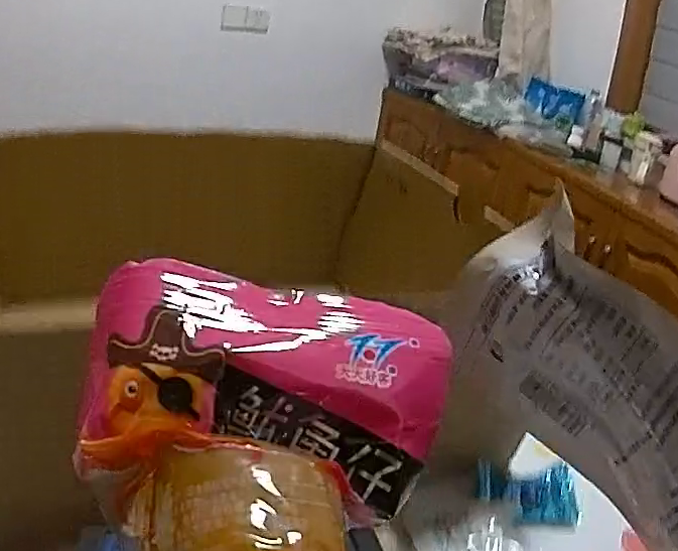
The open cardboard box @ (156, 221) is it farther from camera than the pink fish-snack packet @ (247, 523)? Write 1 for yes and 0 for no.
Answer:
1
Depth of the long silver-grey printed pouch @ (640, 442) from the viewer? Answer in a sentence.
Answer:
The depth is 152 mm.
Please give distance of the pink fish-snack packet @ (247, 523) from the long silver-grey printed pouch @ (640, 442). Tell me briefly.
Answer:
116 mm
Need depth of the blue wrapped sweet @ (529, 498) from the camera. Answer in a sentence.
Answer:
The blue wrapped sweet @ (529, 498) sits about 315 mm away.
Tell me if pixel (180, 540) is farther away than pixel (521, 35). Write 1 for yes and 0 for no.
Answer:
0
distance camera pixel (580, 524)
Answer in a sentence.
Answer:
It's roughly 322 mm from the lens.
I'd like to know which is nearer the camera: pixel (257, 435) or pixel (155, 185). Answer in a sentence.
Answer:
Pixel (257, 435) is closer.
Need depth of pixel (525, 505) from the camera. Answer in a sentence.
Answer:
I'd estimate 314 mm.
